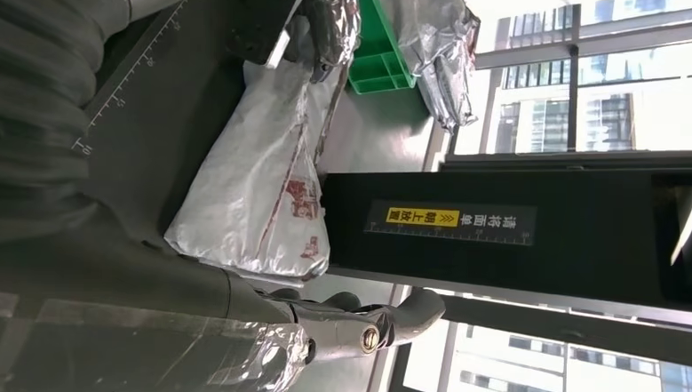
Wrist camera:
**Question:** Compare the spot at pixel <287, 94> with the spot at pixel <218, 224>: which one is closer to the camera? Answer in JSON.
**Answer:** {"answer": "spot at pixel <218, 224>"}

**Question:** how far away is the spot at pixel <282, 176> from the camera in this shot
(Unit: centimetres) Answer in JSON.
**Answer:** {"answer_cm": 44.8}

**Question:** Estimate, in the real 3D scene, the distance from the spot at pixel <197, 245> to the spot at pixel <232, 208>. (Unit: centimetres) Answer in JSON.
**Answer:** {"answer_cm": 5.1}

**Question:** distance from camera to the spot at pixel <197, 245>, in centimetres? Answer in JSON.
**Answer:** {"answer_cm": 36.4}

